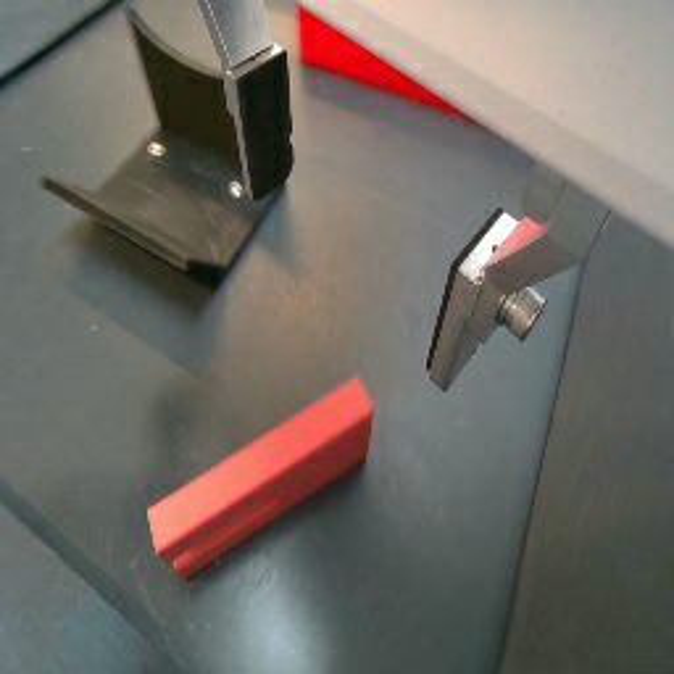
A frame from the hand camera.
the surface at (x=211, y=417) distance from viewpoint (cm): 22.9
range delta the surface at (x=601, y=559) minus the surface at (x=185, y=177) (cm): -14.2
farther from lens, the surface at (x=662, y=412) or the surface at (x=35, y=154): surface at (x=35, y=154)
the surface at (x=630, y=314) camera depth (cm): 21.8
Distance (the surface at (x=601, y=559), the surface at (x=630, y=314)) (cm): 10.7
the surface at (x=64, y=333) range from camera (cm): 25.5
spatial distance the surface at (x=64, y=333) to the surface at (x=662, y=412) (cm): 32.2
